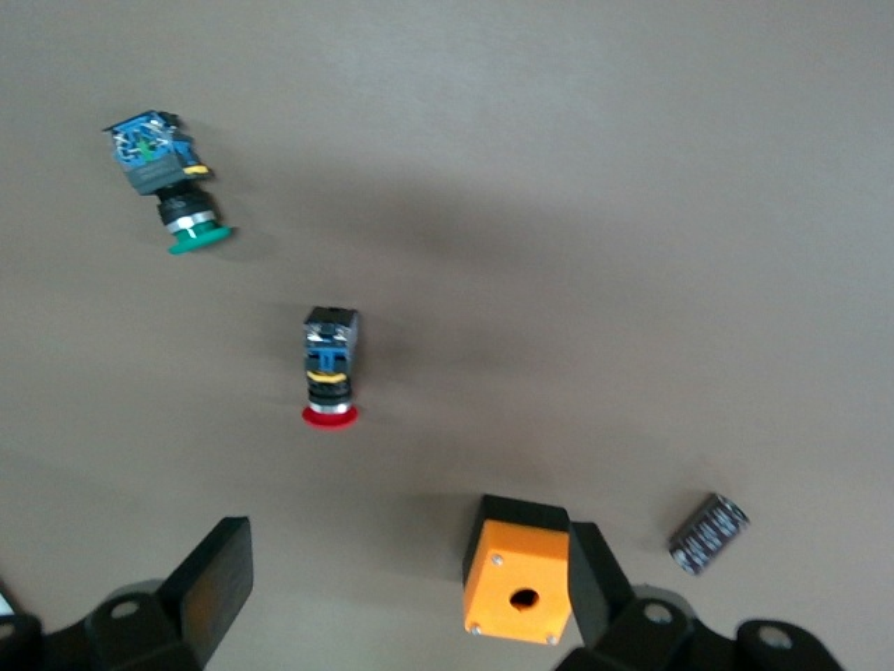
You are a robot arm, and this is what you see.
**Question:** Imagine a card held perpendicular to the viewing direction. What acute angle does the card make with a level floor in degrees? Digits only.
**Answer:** 21

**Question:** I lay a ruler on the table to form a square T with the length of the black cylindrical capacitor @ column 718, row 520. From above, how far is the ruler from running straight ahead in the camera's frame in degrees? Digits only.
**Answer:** 53

